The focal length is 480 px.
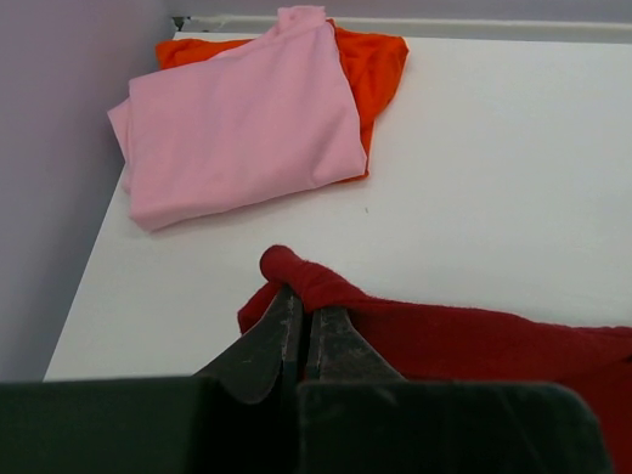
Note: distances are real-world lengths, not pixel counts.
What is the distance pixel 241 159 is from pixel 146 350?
0.20 metres

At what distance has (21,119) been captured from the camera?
0.44 meters

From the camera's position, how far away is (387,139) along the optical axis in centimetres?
50.9

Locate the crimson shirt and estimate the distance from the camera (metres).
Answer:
(513, 351), 0.368 metres

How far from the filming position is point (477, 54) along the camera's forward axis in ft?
1.79

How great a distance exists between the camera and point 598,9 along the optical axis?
1.781ft

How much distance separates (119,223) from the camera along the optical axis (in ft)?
1.67

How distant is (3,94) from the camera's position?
423 mm

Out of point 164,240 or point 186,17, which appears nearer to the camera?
point 164,240

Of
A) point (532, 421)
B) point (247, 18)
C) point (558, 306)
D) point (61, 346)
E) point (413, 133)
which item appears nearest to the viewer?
point (532, 421)

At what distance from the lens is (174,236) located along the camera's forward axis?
1.611ft

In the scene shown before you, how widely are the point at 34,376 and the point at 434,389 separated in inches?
21.77

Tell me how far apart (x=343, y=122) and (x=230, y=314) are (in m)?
0.21

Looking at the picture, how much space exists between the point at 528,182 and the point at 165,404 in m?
0.49

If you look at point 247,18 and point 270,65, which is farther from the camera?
point 247,18

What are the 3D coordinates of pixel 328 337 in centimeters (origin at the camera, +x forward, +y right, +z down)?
(9.9, 0.3, 2.1)

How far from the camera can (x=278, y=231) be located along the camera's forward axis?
477 millimetres

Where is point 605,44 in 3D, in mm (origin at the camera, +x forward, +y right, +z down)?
(529, 332, -220)
